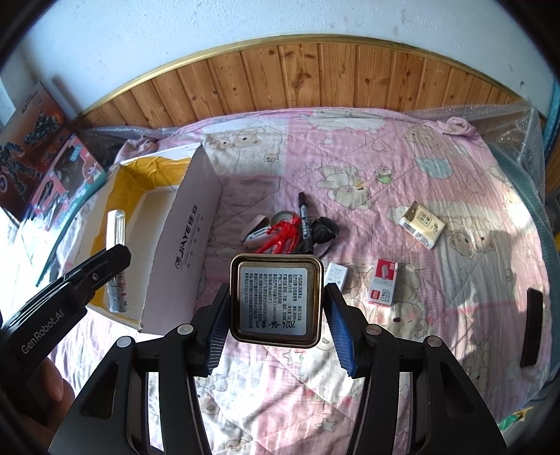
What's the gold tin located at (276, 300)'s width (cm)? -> Approximately 4.5 cm.
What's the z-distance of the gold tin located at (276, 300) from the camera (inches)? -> Estimated at 4.0 in.
